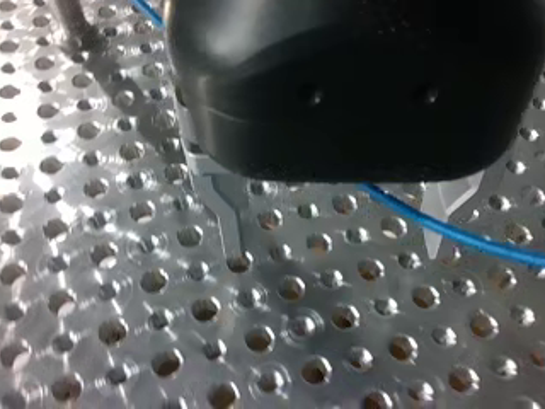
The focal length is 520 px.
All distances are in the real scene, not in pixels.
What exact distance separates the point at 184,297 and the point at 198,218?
0.030m

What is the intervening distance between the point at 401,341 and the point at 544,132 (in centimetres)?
11.3

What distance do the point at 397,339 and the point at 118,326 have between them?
0.289ft

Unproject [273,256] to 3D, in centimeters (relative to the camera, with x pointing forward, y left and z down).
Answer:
(17.7, 0.0, 1.8)

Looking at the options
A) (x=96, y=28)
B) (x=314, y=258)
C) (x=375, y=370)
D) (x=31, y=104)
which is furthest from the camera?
(x=96, y=28)

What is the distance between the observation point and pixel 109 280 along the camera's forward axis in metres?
0.172

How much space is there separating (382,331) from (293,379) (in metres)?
0.032

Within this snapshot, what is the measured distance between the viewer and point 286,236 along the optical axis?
0.182 m

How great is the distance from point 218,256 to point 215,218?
15 mm

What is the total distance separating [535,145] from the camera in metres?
0.206

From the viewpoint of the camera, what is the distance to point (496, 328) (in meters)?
0.164

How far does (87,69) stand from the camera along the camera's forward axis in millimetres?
225

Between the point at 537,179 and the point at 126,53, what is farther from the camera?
the point at 126,53

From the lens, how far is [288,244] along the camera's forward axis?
0.180m

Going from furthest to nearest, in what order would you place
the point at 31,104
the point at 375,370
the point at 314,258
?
1. the point at 31,104
2. the point at 314,258
3. the point at 375,370

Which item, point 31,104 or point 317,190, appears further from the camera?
point 31,104

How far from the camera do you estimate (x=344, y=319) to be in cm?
16.7

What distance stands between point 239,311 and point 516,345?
0.294ft

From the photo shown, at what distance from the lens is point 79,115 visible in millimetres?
211

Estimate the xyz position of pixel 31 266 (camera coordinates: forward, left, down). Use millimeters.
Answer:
(174, 79, 20)

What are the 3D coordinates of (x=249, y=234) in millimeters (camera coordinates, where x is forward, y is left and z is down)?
(182, 8, 10)

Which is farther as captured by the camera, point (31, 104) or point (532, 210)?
point (31, 104)

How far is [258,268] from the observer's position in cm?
17.5
